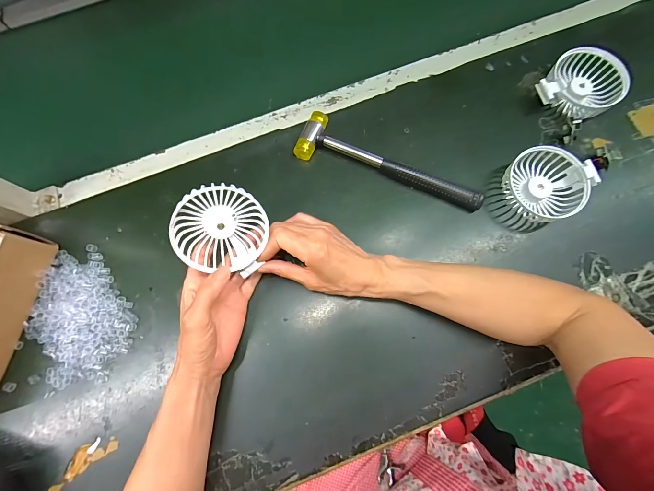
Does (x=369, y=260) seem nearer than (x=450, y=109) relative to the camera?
Yes

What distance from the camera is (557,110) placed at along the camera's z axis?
16.13 inches

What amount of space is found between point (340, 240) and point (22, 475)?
0.410 meters

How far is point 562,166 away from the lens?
375mm

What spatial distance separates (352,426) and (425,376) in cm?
9.6

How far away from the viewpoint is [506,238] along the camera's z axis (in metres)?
0.373

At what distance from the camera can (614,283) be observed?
361mm

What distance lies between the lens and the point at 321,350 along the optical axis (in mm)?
353

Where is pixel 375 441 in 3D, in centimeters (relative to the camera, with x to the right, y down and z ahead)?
(5.2, 20.9, 32.4)

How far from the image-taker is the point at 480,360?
339 mm

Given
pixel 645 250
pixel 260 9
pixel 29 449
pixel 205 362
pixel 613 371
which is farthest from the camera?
pixel 260 9

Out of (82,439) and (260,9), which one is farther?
(260,9)

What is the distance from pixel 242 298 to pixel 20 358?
26.7 centimetres

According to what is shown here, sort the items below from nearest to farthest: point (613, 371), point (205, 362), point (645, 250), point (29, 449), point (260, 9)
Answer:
point (613, 371) < point (205, 362) < point (29, 449) < point (645, 250) < point (260, 9)

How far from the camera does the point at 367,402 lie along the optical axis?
335 millimetres

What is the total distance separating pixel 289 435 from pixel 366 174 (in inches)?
12.55

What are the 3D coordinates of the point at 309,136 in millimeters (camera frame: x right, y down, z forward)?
(-22, -139, 389)

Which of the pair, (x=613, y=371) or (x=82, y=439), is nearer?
(x=613, y=371)

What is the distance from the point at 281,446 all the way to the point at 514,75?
22.04 inches

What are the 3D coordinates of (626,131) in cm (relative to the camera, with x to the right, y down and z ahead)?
(40.0, -15.2, 40.7)

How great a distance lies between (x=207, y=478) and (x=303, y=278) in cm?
23.0

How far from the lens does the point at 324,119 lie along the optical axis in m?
0.400

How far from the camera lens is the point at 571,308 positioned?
0.284m
